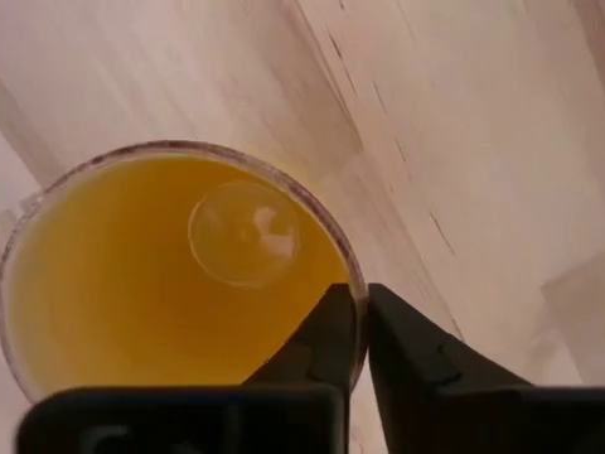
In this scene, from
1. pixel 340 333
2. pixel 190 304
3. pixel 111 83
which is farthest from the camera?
pixel 111 83

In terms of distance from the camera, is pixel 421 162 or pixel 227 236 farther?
pixel 421 162

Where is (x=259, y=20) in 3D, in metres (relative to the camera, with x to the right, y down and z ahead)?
(-0.019, -0.092, 0.184)

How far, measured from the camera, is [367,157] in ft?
0.645

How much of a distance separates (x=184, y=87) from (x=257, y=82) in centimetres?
3.3

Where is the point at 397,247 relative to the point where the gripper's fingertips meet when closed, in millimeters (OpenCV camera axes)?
(32, -9, 98)

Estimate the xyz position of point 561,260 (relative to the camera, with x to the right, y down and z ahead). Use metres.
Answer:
(0.139, 0.018, 0.209)

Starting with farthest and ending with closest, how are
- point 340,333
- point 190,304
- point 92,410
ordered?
point 190,304 > point 340,333 > point 92,410

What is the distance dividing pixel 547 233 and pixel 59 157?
0.243 m

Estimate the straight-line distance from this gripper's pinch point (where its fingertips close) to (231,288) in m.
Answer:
0.075

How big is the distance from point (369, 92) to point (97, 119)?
0.125 m

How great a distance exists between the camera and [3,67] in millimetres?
185

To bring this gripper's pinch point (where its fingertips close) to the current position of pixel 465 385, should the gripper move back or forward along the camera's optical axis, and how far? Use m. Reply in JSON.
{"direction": "back", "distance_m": 0.052}

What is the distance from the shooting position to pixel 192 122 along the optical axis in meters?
0.192

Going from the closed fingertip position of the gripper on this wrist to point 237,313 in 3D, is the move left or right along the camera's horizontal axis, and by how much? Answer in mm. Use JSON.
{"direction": "left", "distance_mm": 42}

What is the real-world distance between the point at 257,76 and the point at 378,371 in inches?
5.74

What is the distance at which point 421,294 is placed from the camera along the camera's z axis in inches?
8.30

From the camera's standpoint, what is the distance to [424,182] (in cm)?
20.0

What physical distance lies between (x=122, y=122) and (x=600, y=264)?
0.253 meters

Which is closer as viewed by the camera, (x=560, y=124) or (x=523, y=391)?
(x=523, y=391)

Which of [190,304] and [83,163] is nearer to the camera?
[190,304]

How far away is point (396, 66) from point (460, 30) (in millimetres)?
34

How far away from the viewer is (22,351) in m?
0.102

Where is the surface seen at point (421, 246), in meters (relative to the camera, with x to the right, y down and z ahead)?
(0.061, 0.010, 0.206)

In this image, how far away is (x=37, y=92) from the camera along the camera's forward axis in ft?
0.616

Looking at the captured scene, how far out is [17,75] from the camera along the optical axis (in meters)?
0.186

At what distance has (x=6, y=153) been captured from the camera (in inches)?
7.58
